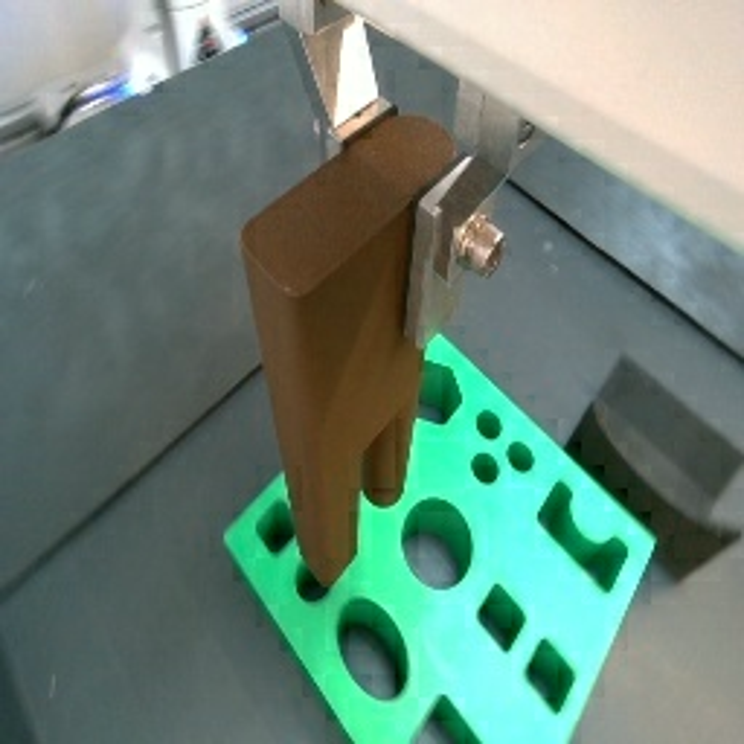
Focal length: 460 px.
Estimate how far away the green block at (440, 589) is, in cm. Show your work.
Real span ≈ 23.3 cm
Opposite edges: (328, 702), (571, 460)
Span in pixels = √((571 - 328)² + (702 - 460)²) = 343 px
Depth = focal length × real span / span in pixels = 460 × 23.3 / 343 = 31.2 cm
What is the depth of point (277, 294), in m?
0.108
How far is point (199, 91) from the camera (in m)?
0.468
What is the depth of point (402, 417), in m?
0.187
